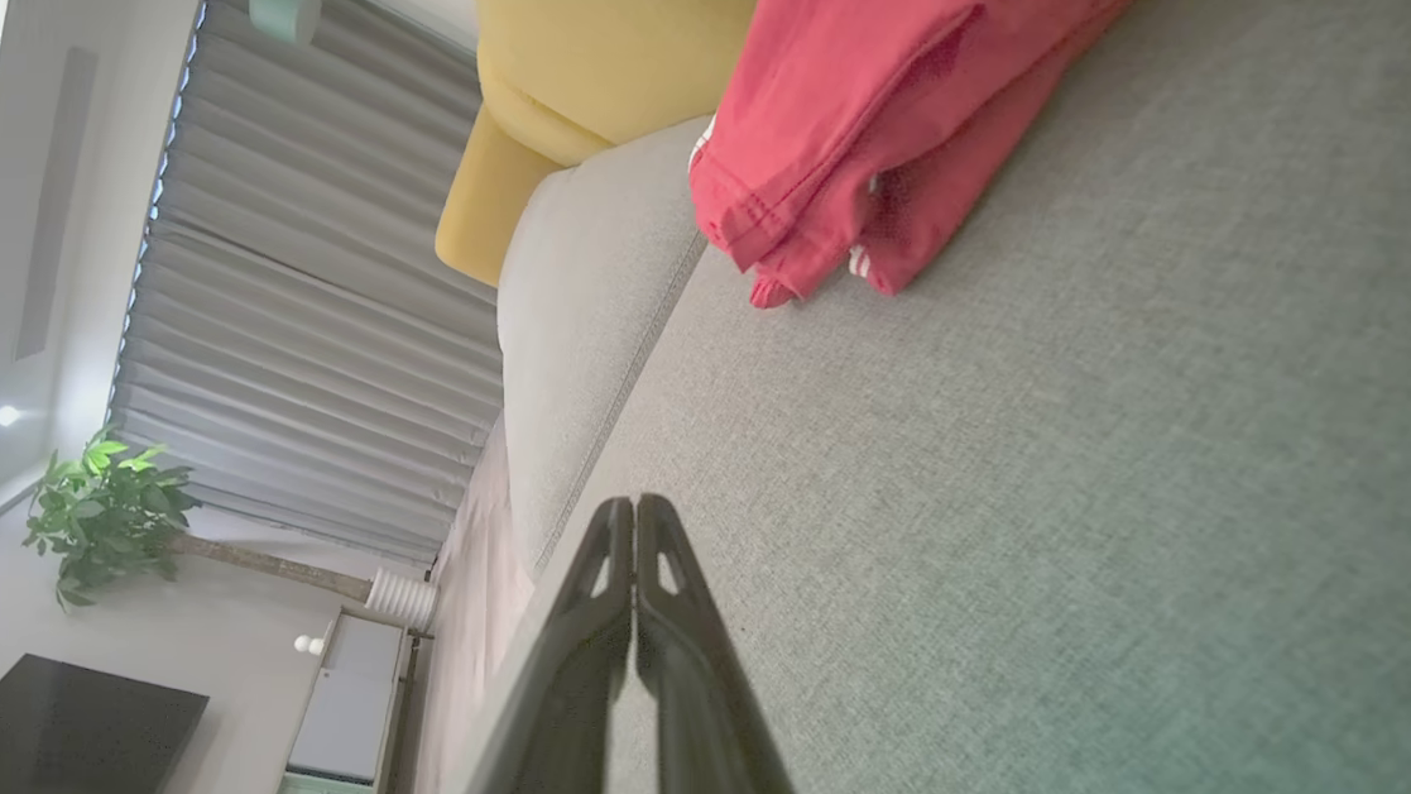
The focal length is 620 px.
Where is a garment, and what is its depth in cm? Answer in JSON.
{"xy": [911, 53], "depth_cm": 15.2}
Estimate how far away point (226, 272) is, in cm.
331.3
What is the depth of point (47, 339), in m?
3.087
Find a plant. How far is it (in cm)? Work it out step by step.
Pixel: (114, 502)
Edge pixels: (85, 605), (127, 447)
Span in the image = sqrt((127 - 85)^2 + (605 - 447)^2) = 163 px
Real span ≈ 77.5 cm
Depth = focal length * real span / span in the image = 620 * 77.5 / 163 = 294.8 cm
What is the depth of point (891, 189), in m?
0.184
